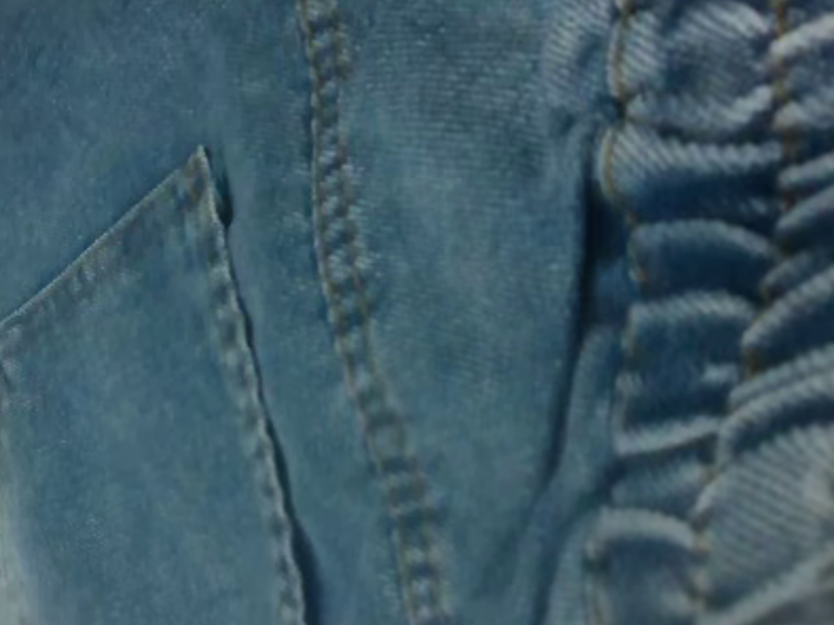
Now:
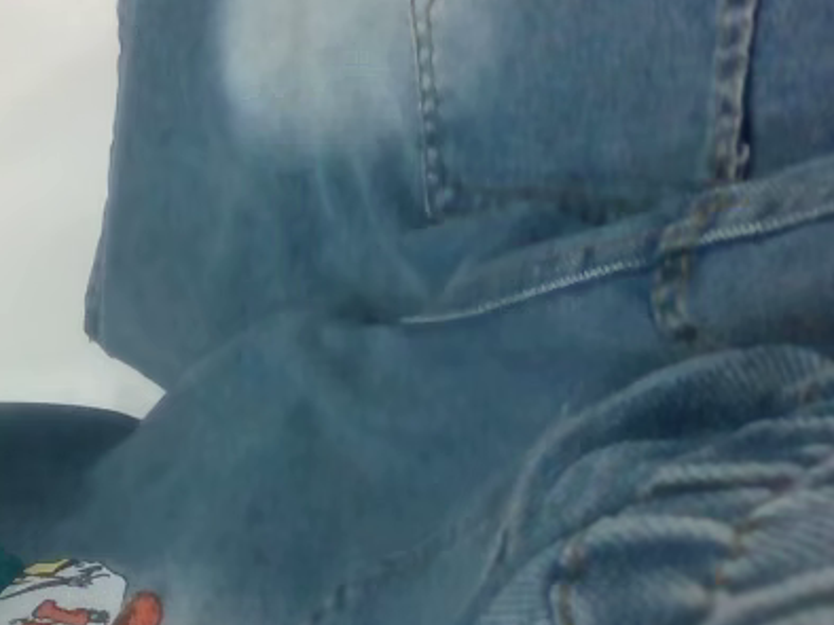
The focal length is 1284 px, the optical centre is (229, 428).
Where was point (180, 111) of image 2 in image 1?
out of view
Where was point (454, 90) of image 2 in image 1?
out of view
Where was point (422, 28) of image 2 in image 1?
out of view
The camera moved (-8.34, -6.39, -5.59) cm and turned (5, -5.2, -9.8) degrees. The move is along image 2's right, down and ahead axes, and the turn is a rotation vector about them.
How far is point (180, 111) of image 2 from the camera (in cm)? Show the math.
In image 1: out of view, so can't triangulate
Estimated depth ~ 51.6 cm
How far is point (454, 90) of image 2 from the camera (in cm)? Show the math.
In image 1: out of view, so can't triangulate
Estimated depth ~ 37.8 cm
